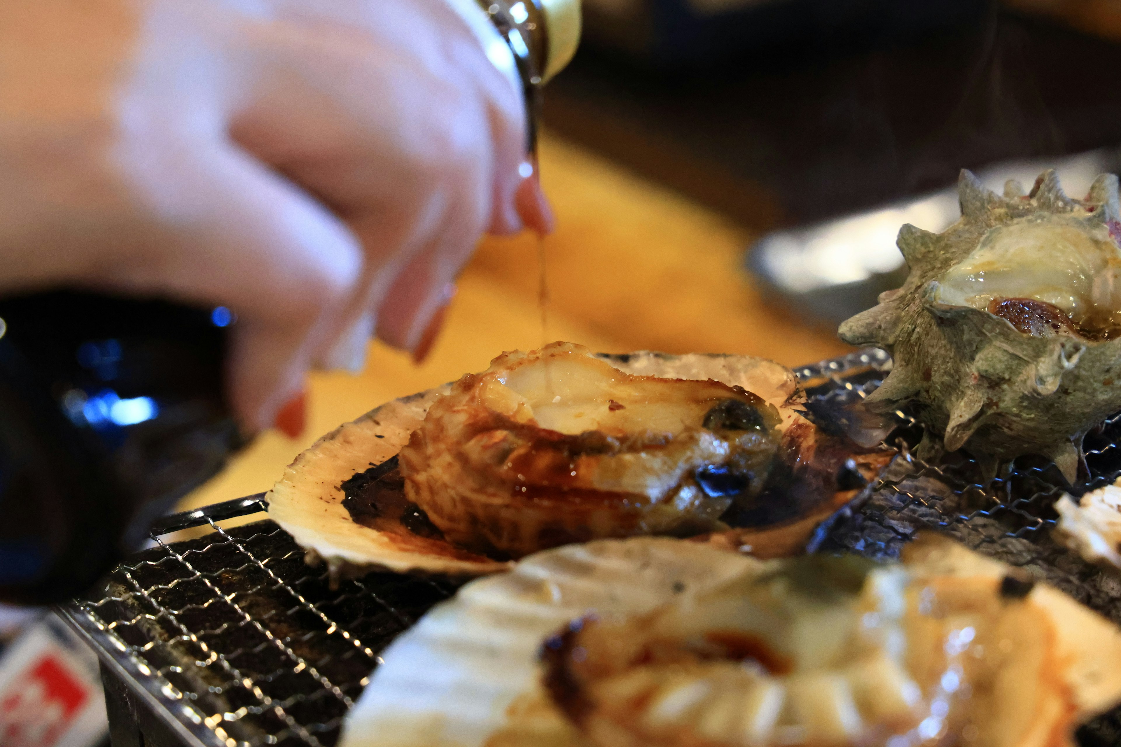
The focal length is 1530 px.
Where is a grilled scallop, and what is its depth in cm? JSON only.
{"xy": [573, 464], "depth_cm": 26.8}
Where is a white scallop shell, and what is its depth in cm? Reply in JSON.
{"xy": [406, 415], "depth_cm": 32.2}
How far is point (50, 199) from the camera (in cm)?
19.6
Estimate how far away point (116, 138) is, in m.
0.194
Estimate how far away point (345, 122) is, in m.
0.207
